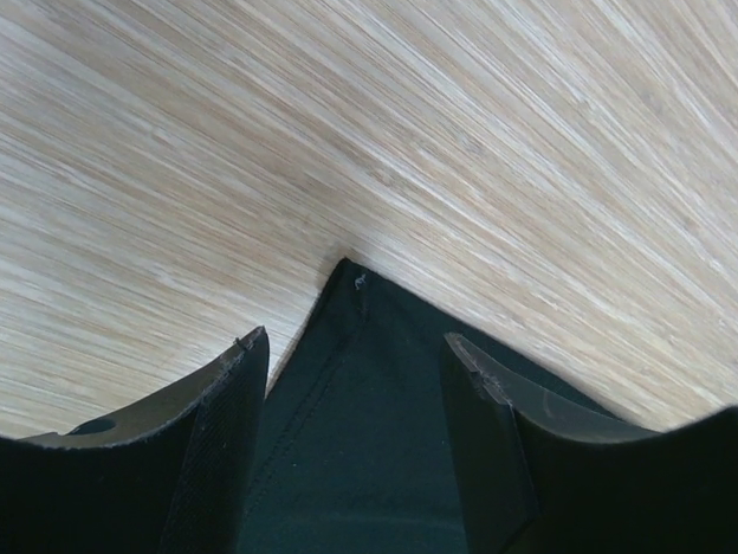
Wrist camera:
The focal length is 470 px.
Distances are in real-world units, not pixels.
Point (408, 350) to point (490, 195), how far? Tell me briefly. Around 0.074 metres, point to point.
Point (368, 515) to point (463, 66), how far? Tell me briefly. Around 0.203 metres, point to point.
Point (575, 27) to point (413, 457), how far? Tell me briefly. Around 0.197 metres, point to point.
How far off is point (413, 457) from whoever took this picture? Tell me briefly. I'd estimate 0.221 metres.
